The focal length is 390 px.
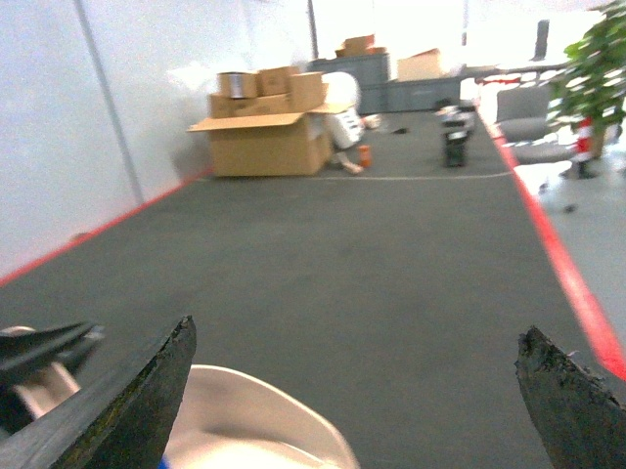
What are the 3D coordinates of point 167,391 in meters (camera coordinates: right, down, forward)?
(-0.033, 0.032, 0.083)

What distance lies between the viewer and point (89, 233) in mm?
1245

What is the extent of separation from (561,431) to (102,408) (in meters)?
0.092

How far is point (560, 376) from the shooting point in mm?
83

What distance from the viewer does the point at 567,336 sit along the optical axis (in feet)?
1.961

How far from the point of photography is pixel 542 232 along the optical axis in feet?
3.046

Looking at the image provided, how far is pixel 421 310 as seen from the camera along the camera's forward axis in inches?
27.51

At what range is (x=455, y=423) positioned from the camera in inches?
18.75

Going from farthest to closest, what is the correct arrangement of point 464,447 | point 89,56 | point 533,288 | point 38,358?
1. point 89,56
2. point 533,288
3. point 464,447
4. point 38,358

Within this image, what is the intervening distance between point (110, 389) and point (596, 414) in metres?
0.093

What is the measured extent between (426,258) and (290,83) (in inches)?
38.81

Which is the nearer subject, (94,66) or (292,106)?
(94,66)

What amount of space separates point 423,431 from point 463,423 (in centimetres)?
5.1

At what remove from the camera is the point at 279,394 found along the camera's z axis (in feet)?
0.912

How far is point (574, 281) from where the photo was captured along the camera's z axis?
0.712m

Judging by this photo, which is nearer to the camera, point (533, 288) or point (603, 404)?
point (603, 404)

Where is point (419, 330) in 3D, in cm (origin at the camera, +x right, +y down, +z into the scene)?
(16.3, 14.5, 64.8)

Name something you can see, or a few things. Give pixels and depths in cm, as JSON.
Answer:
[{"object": "tray", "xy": [255, 420], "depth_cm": 29.5}]
